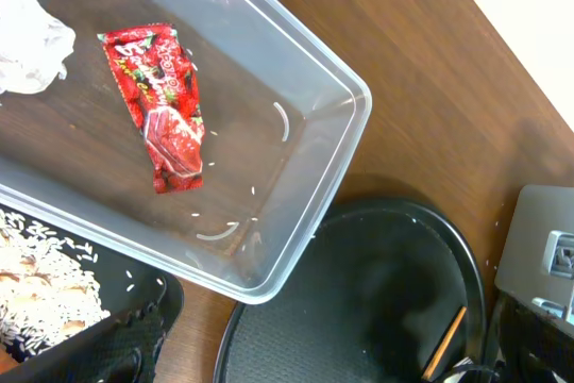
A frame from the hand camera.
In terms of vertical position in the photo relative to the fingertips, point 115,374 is further down.
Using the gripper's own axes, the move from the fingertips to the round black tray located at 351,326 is 2.1 centimeters to the right, 23.0 centimeters down and 20.9 centimeters forward.
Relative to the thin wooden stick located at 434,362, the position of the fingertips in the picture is higher.
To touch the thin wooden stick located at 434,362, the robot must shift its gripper 13.3 centimeters to the right, 32.3 centimeters down and 23.4 centimeters forward.
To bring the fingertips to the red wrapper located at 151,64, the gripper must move 14.4 centimeters to the left, 4.4 centimeters up and 21.8 centimeters forward.
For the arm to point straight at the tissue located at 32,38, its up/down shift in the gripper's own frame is 6.4 centimeters up.
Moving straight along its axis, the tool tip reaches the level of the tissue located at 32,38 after 18.7 centimeters.
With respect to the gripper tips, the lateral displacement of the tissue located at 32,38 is 20.6 centimeters to the left.
